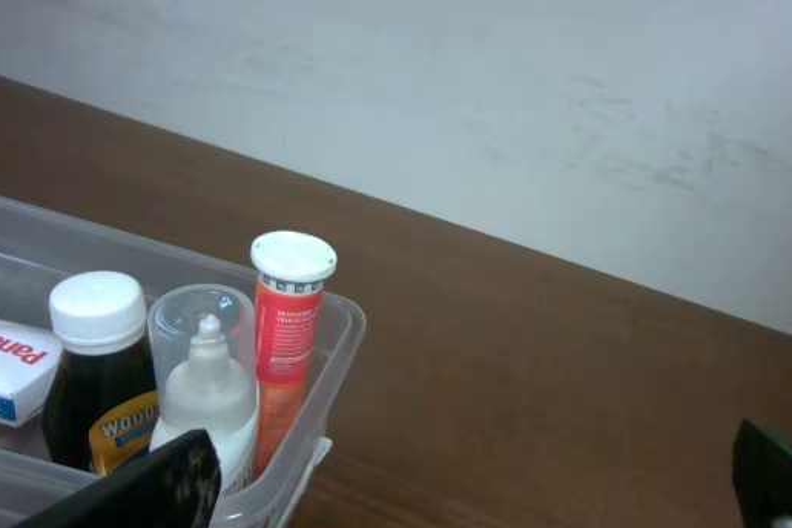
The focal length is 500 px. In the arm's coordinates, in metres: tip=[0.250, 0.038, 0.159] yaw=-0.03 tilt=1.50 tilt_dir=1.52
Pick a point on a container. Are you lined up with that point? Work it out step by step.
Container: pixel (36, 246)
Where the gripper would land, going straight down: below the picture
Gap right in the picture ≈ -0.209 m
Gap up in the picture ≈ 0.172 m
Picture right, in the arm's axes = (cos(yaw), sin(yaw)) = (cos(-0.03), sin(-0.03)) = (1.000, -0.030)
Picture up, in the arm's axes = (-sin(yaw), cos(yaw)) = (0.030, 1.000)
Move = gap right × picture right + gap up × picture up = -0.209 × (1.000, -0.030) + 0.172 × (0.030, 1.000) = (-0.204, 0.178) m
New position = tip + move = (0.250, 0.038) + (-0.204, 0.178) = (0.046, 0.216) m
Distance to move = √((-0.204)² + 0.178²) = 0.271 m
Lined up (within 0.02 m)? 0.271 ≥ 0.02, so no
